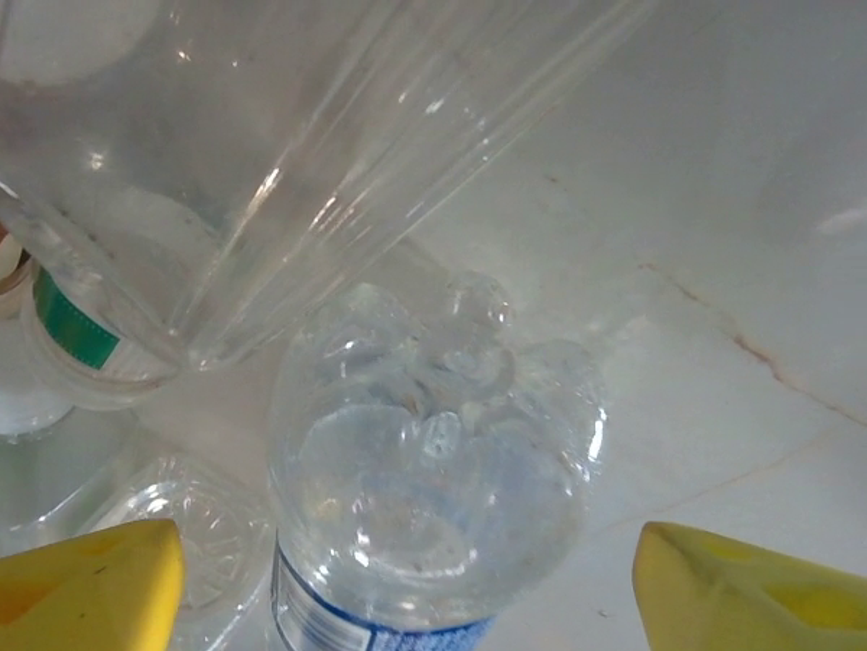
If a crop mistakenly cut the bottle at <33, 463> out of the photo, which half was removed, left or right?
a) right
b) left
b) left
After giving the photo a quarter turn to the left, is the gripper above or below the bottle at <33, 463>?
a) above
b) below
a) above
